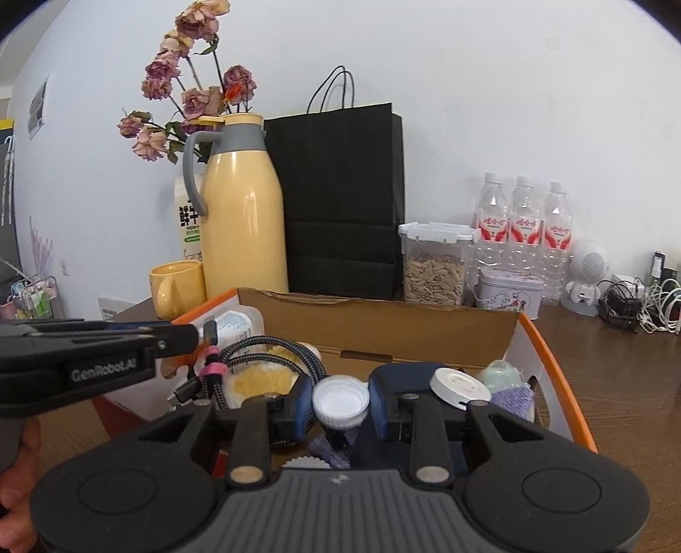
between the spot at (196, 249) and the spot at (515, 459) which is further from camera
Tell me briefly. That's the spot at (196, 249).
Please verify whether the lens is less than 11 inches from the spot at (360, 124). no
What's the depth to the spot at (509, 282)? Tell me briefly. I'd say 17 inches.
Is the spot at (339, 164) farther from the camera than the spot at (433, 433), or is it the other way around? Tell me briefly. the spot at (339, 164)
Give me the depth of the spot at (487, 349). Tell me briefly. Somewhere near 12 inches.
